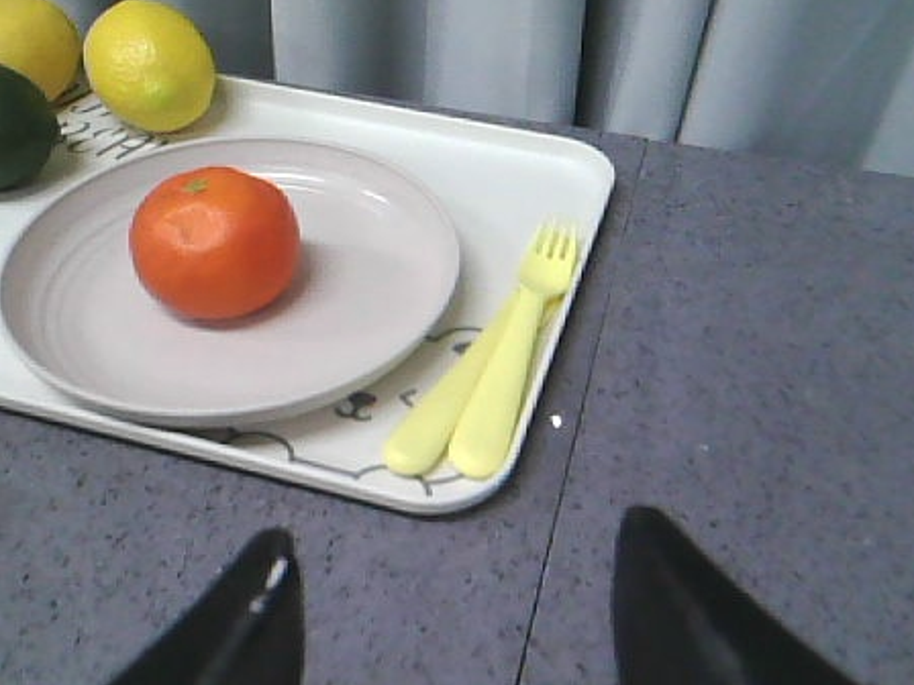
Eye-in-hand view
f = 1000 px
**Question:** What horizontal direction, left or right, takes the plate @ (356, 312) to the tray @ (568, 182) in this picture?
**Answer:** right

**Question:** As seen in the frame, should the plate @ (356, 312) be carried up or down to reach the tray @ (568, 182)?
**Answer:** up

